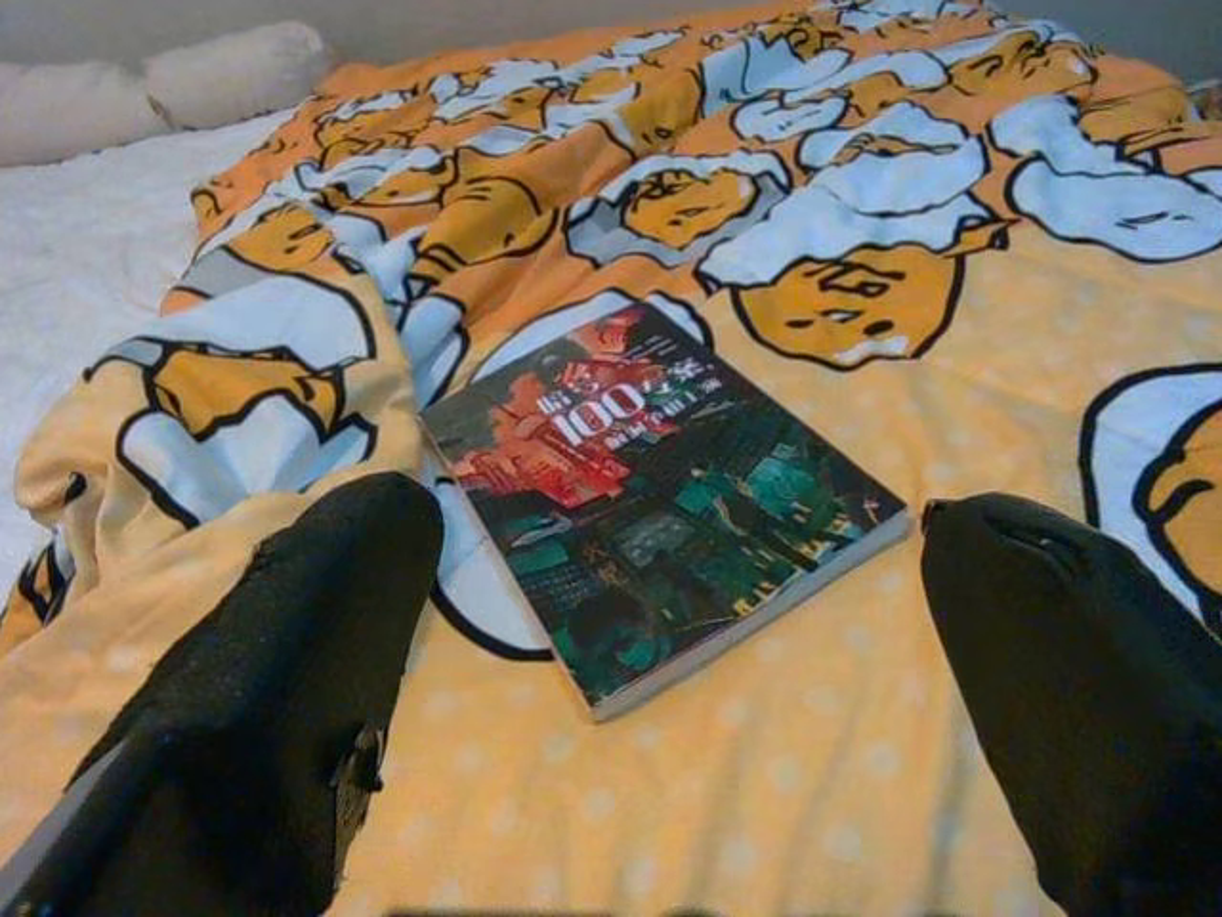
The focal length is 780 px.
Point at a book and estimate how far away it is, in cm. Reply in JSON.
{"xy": [663, 511], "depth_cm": 32.0}
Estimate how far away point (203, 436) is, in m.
0.35
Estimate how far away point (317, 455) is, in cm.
35.7
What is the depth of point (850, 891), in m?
0.22
